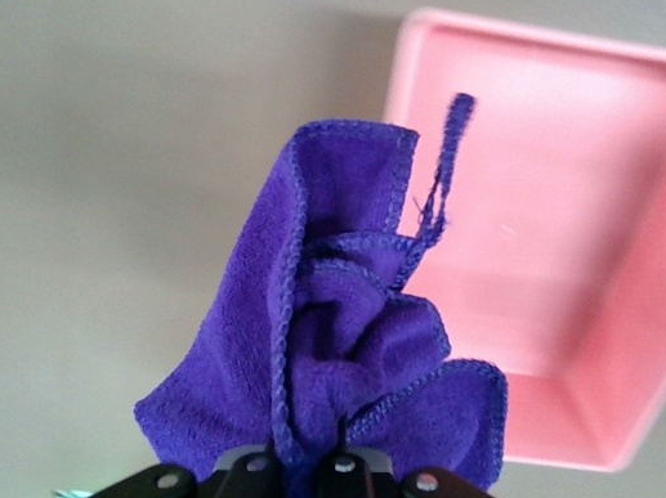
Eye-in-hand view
[INFO] the pink bin seen at (577, 256) distance from viewpoint: 422 mm.
[INFO] foreground pick, the spot at (17, 161) vs the cloth seen at (345, 373): The cloth seen at (345, 373).
[INFO] the pink bin seen at (577, 256)–the cloth seen at (345, 373) distance: 357 mm.
[INFO] distance camera to the spot at (107, 451): 571 mm.
[INFO] depth at the spot at (201, 376): 159 mm.
[INFO] the spot at (161, 358) distance to camera: 500 mm.
[INFO] more distant: the spot at (330, 420) or the spot at (191, 57): The spot at (191, 57).
